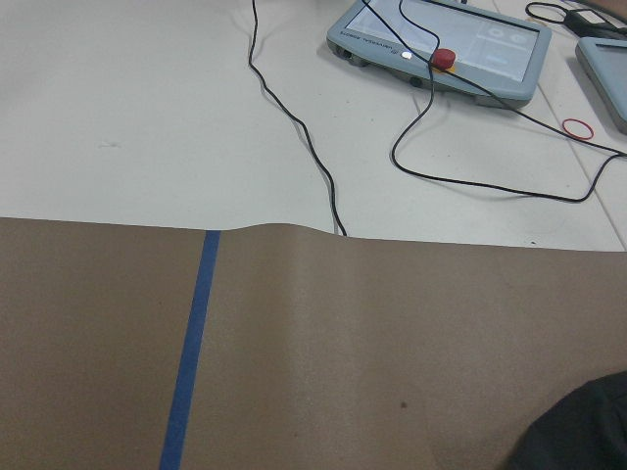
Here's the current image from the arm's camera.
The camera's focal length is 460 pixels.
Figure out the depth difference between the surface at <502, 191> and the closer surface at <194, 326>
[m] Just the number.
0.251

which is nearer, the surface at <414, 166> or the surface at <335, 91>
surface at <414, 166>

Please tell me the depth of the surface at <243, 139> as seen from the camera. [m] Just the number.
0.539

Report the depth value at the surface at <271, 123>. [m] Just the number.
0.563

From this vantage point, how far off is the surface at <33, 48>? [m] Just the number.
0.622

